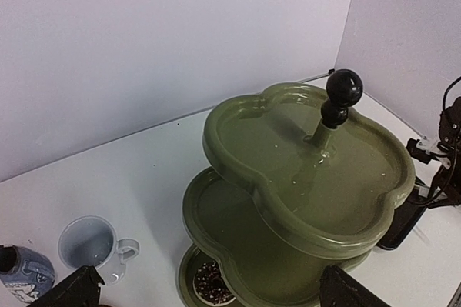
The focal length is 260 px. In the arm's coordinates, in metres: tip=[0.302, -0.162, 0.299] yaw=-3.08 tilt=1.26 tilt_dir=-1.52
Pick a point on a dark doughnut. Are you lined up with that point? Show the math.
Dark doughnut: pixel (212, 283)
Spot straight below the gripper: below the picture
Error right in the picture: about 0.009 m
Error up in the picture: about 0.088 m
Picture right, in the arm's axes = (cos(yaw), sin(yaw)) = (cos(-3.08), sin(-3.08)) = (-0.998, -0.062)
Picture up, in the arm's axes = (-sin(yaw), cos(yaw)) = (0.062, -0.998)
Move = error right * picture right + error up * picture up = 0.009 * (-0.998, -0.062) + 0.088 * (0.062, -0.998) = (-0.004, -0.088) m
New position = tip + move = (0.302, -0.162) + (-0.004, -0.088) = (0.298, -0.250) m
Distance to move = sqrt((-0.004)^2 + (-0.088)^2) = 0.088 m
Lined up (within 0.02 m)? 0.088 >= 0.02, so no
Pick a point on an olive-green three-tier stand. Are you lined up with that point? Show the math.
Olive-green three-tier stand: pixel (303, 169)
Spot straight below the gripper: below the picture
Error right in the picture: about 0.077 m
Error up in the picture: about 0.108 m
Picture right, in the arm's axes = (cos(yaw), sin(yaw)) = (cos(-3.08), sin(-3.08)) = (-0.998, -0.062)
Picture up, in the arm's axes = (-sin(yaw), cos(yaw)) = (0.062, -0.998)
Move = error right * picture right + error up * picture up = 0.077 * (-0.998, -0.062) + 0.108 * (0.062, -0.998) = (-0.070, -0.113) m
New position = tip + move = (0.302, -0.162) + (-0.070, -0.113) = (0.232, -0.275) m
Distance to move = sqrt((-0.070)^2 + (-0.113)^2) = 0.133 m
Lined up (within 0.02 m)? 0.133 >= 0.02, so no
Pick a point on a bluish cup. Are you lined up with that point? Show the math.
Bluish cup: pixel (88, 247)
Spot straight below the gripper: below the picture
Error right in the picture: about -0.182 m
Error up in the picture: about 0.125 m
Picture right, in the arm's axes = (cos(yaw), sin(yaw)) = (cos(-3.08), sin(-3.08)) = (-0.998, -0.062)
Picture up, in the arm's axes = (-sin(yaw), cos(yaw)) = (0.062, -0.998)
Move = error right * picture right + error up * picture up = -0.182 * (-0.998, -0.062) + 0.125 * (0.062, -0.998) = (0.189, -0.113) m
New position = tip + move = (0.302, -0.162) + (0.189, -0.113) = (0.491, -0.275) m
Distance to move = sqrt(0.189^2 + (-0.113)^2) = 0.220 m
Lined up (within 0.02 m)? 0.220 >= 0.02, so no
